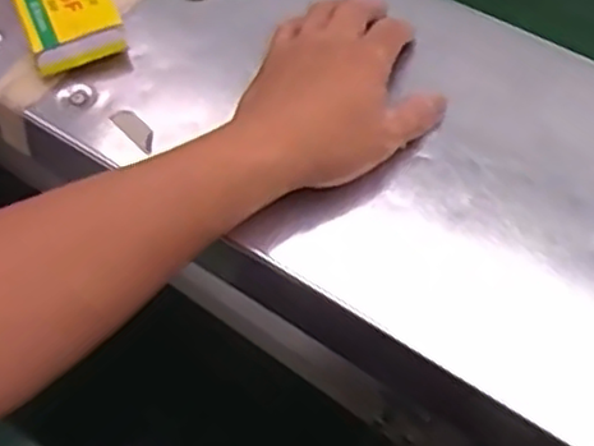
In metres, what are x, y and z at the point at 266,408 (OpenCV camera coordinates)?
(-0.028, 0.163, 0.753)

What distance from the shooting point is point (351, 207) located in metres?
0.492

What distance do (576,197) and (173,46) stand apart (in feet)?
0.885

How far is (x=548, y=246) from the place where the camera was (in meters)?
0.475

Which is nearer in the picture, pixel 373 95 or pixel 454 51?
pixel 373 95

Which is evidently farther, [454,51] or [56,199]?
[454,51]

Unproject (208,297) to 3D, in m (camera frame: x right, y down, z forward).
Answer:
(-0.074, 0.061, 0.701)

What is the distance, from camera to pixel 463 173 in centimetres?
49.4

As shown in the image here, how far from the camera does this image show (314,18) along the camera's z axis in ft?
1.719

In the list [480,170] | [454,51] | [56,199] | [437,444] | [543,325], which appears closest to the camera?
[56,199]

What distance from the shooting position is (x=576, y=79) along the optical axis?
531 mm

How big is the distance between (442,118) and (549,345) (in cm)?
15.2

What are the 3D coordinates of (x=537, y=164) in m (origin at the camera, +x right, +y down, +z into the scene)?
(0.142, -0.036, 0.500)

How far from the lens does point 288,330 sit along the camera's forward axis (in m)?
0.730

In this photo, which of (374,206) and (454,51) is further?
(454,51)

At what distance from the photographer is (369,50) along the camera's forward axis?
0.492 m

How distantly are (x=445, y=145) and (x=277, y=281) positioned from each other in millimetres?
133

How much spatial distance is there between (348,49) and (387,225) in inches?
4.18

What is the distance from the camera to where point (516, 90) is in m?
0.533

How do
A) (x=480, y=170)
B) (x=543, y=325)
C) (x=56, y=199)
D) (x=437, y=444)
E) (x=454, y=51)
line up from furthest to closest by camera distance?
(x=437, y=444), (x=454, y=51), (x=480, y=170), (x=543, y=325), (x=56, y=199)

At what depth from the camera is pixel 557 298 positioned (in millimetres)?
459

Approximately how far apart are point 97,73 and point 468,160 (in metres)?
0.241
